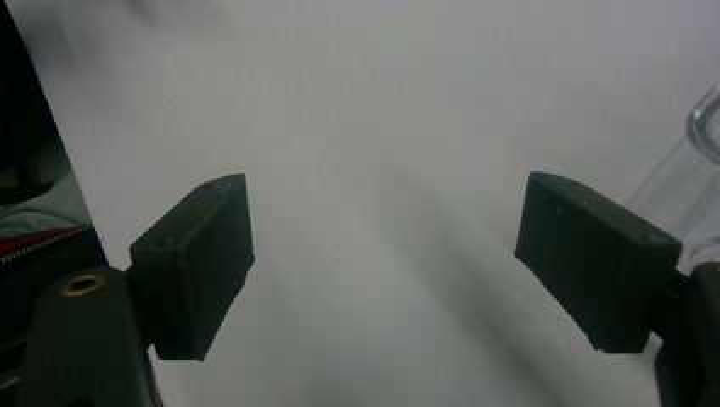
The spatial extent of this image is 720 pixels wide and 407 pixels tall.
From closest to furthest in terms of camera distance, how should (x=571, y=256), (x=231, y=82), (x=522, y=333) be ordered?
(x=571, y=256) < (x=522, y=333) < (x=231, y=82)

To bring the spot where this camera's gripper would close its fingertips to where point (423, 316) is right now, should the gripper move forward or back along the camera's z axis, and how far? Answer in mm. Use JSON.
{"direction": "forward", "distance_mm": 29}

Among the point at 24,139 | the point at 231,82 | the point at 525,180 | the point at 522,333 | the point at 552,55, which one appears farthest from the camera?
the point at 24,139

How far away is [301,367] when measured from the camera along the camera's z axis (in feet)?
0.481

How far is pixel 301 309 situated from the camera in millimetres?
157

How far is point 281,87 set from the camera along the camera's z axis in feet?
0.711

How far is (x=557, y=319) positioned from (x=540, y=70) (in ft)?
0.376

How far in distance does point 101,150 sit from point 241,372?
7.15 inches

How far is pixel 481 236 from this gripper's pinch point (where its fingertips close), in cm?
5.4

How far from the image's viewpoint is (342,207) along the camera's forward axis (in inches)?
6.77

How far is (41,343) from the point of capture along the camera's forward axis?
5.4 centimetres

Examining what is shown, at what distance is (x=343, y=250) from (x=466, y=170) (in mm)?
64

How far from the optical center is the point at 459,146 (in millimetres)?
168

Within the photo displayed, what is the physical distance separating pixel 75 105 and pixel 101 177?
0.272 feet

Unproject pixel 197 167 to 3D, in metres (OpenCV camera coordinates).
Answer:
(-0.092, -0.021, 0.209)

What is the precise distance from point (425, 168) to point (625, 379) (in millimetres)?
104

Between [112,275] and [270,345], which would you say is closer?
[112,275]

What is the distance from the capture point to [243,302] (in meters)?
0.166

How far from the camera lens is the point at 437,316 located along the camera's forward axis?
140mm

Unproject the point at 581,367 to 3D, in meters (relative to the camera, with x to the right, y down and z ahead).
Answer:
(0.073, 0.054, 0.121)

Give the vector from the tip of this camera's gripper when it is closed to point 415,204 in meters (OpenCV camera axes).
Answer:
(0.016, -0.006, 0.050)

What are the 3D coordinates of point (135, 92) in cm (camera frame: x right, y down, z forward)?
(-15.6, -7.7, 25.5)

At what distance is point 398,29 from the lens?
210mm

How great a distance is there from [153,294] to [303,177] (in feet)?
0.394

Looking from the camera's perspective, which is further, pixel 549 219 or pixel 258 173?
pixel 258 173

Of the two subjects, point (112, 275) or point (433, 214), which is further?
point (433, 214)

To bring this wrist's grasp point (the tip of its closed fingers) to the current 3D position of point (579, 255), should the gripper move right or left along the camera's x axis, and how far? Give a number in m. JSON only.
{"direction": "right", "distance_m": 0.041}
